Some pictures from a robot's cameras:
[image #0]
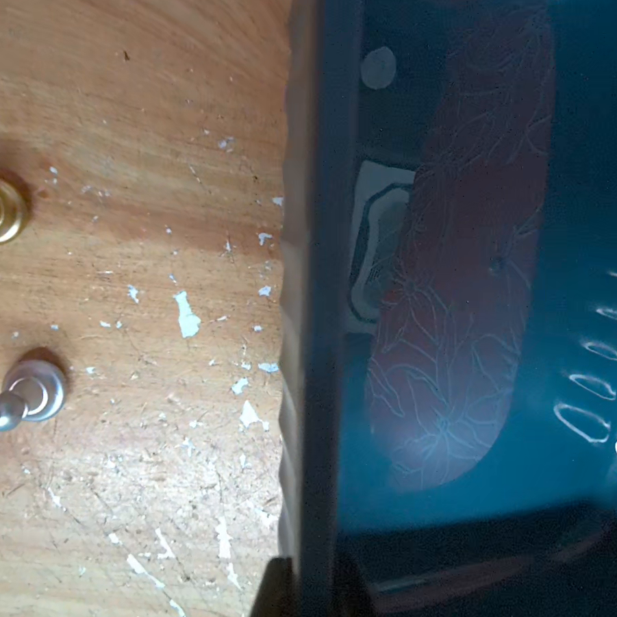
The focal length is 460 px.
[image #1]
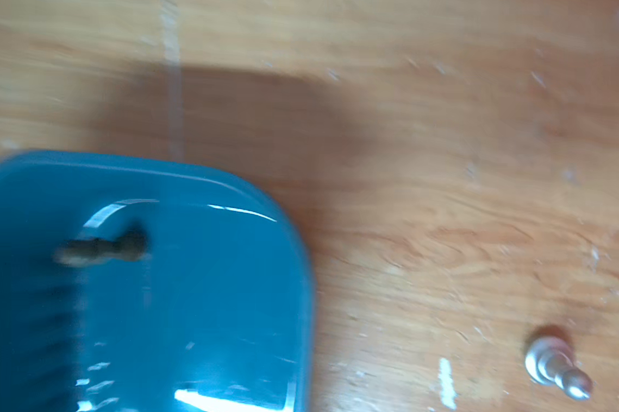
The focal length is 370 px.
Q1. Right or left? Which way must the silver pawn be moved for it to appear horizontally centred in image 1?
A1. Left

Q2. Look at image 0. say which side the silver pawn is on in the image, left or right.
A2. Left

